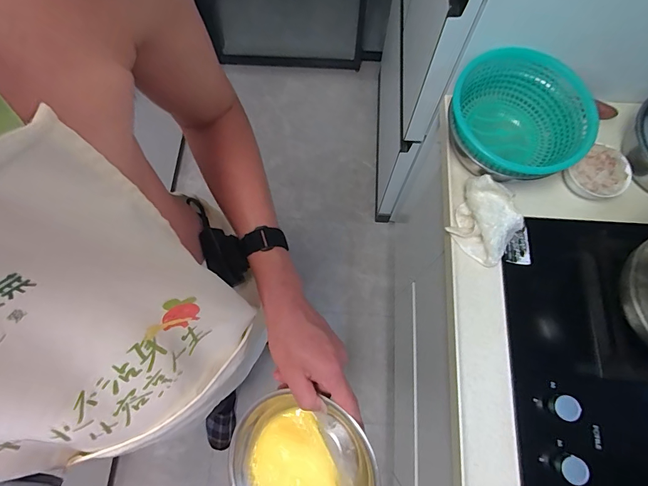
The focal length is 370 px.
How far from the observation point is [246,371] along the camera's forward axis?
68.2cm

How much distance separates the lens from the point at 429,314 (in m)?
1.434

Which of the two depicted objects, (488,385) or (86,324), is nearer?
(86,324)

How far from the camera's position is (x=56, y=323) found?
231 mm

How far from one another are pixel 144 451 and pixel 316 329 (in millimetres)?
1378

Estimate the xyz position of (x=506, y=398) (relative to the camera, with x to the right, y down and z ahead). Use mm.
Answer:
(316, 269, 636)

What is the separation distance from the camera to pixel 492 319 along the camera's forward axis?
2.229ft

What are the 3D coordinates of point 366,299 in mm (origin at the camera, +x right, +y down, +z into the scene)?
(180, 238, 1541)

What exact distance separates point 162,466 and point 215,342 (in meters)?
1.290

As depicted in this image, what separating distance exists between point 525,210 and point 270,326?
0.603 meters

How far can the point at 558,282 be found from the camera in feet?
2.833

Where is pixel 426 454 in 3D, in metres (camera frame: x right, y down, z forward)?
(0.366, 0.758, 1.312)

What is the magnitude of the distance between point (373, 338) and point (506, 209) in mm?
908

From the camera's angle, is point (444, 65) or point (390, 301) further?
point (390, 301)

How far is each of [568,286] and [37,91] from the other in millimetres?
985

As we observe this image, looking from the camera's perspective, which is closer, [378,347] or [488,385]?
[488,385]

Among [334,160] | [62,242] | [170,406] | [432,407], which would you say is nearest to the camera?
[62,242]

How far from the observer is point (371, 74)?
1.809m

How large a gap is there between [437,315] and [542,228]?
0.741 metres

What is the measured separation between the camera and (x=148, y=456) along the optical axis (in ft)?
4.494

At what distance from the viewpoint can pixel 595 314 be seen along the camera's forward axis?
67.6cm

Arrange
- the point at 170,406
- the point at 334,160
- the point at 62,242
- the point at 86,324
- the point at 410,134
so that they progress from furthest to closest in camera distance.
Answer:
the point at 334,160
the point at 410,134
the point at 170,406
the point at 86,324
the point at 62,242

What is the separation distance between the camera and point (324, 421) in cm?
43.6
